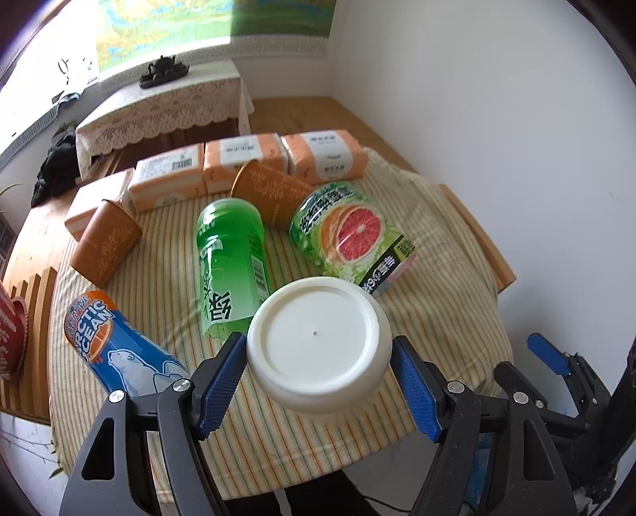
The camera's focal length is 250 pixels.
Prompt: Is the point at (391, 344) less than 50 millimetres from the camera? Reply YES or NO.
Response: NO.

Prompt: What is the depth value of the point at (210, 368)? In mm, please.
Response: About 82 millimetres.

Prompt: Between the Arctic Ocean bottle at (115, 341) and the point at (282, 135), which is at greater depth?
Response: The point at (282, 135).

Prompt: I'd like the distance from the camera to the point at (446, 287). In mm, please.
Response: About 266 millimetres.

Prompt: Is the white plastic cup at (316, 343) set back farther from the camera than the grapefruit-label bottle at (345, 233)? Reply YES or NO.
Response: NO.

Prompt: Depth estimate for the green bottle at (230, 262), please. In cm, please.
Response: About 18.3 centimetres.

